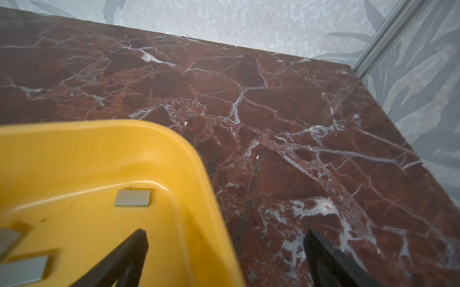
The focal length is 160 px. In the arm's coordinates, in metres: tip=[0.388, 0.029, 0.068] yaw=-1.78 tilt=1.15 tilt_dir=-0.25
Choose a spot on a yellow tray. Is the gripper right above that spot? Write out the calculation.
Yellow tray: at (67, 164)
Where the gripper would land: (222, 237)
Error right in the picture ≈ -0.115 m
Error up in the picture ≈ 0.046 m
Picture right, in the arm's axes = (cos(yaw), sin(yaw)) = (cos(-1.78), sin(-1.78)) = (-0.208, -0.978)
Picture up, in the arm's axes = (-sin(yaw), cos(yaw)) = (0.978, -0.208)
Move = error right * picture right + error up * picture up = -0.115 * (-0.208, -0.978) + 0.046 * (0.978, -0.208) = (0.069, 0.103) m
Goal = tip + move = (0.388, 0.029) + (0.069, 0.103) = (0.457, 0.132) m
Length of the move = sqrt(0.069^2 + 0.103^2) = 0.124 m
Lined up (within 0.02 m)? 0.124 >= 0.02, so no
